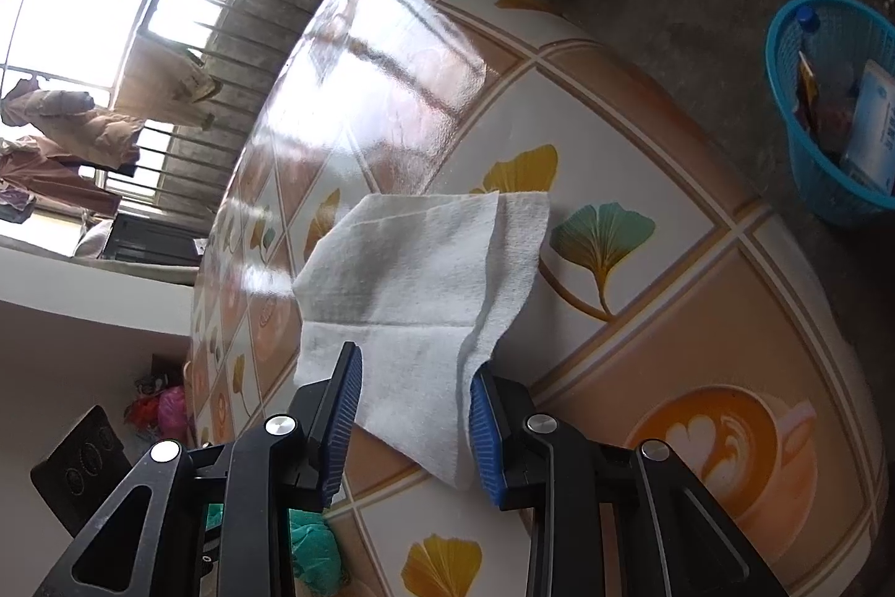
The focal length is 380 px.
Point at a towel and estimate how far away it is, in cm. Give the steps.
Pixel: (420, 287)
Edge pixels: (368, 433), (440, 194)
Apparent size = √((440 - 368)² + (433 - 194)²) = 250 px
Actual size ≈ 10.5 cm
Depth = focal length × actual size / apparent size = 380 × 10.5 / 250 = 16.0 cm
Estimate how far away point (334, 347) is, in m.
0.187
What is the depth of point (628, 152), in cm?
10.0
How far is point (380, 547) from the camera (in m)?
0.143
